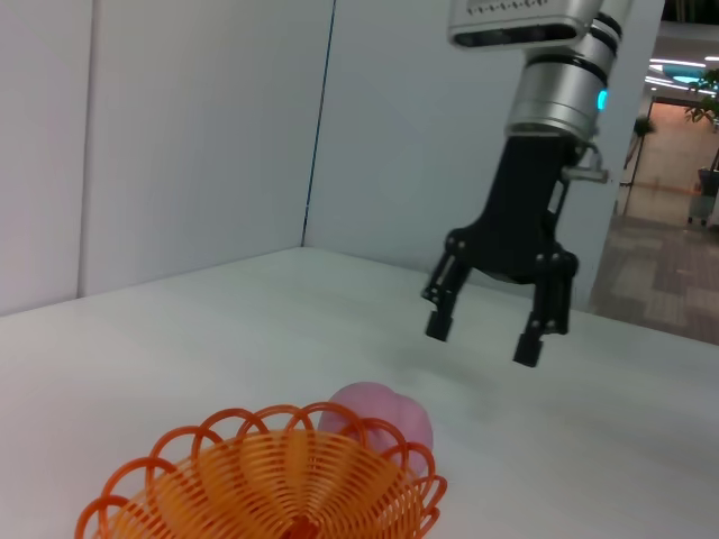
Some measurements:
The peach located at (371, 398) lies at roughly 39cm from the camera.
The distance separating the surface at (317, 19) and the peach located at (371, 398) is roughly 65cm.
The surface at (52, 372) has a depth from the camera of 45cm.
